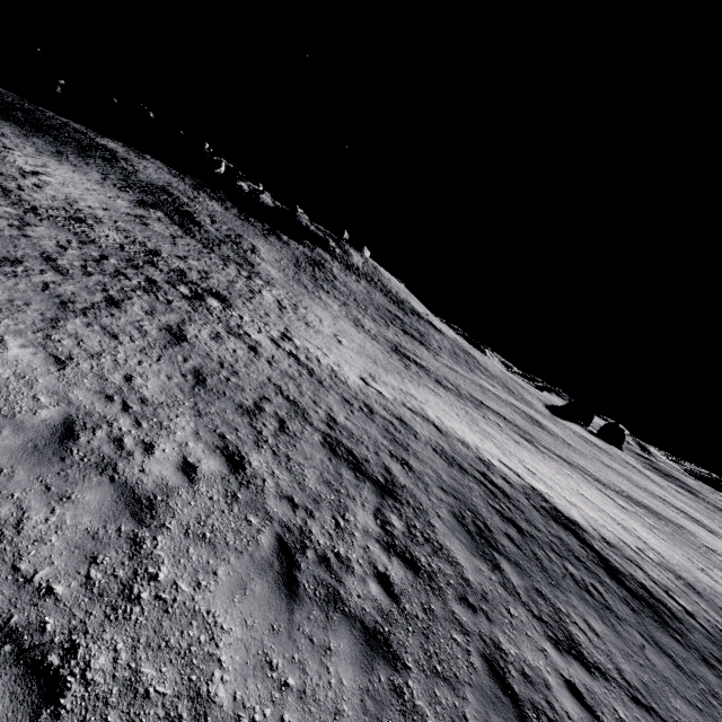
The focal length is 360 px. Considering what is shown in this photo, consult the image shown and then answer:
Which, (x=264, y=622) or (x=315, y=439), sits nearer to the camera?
(x=264, y=622)

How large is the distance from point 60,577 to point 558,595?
10.7 metres

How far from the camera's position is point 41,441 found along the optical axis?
5.40 m

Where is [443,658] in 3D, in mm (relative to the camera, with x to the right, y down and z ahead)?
(1334, 4783, 5809)

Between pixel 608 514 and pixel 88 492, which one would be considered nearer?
pixel 88 492

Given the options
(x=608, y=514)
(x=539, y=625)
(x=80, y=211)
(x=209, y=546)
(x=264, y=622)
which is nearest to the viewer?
(x=264, y=622)

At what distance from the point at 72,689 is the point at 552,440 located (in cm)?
4088

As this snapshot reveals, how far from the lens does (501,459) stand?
18.3 meters

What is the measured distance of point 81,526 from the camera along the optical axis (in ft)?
15.3

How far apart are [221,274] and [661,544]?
30525 mm

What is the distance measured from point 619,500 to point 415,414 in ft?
60.7

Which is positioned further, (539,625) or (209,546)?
(539,625)

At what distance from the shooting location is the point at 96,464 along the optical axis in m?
5.56

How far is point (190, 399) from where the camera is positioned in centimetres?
835

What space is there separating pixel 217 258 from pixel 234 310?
1326 cm

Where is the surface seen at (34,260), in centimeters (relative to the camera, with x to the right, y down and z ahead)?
(-1004, -310, 1110)

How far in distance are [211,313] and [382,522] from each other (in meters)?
11.9

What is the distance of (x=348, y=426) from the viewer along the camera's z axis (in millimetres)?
11805

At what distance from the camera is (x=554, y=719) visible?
5.90 m

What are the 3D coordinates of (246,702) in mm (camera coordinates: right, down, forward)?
(-1267, 3776, 3994)

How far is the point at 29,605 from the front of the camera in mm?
3734

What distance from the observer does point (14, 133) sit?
30.9m

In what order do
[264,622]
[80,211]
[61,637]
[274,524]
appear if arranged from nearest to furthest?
[61,637] → [264,622] → [274,524] → [80,211]
